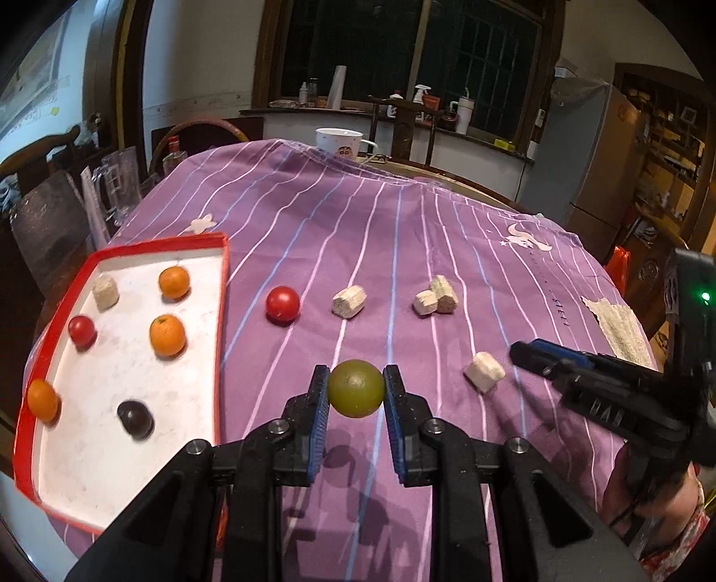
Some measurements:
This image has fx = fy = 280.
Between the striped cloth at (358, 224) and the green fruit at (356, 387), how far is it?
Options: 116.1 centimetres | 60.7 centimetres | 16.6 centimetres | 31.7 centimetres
31.7 centimetres

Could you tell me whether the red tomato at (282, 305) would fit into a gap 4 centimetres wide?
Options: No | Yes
Yes

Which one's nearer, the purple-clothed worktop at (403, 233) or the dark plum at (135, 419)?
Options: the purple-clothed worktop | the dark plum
the dark plum

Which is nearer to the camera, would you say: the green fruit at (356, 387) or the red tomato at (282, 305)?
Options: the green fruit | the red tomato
the green fruit

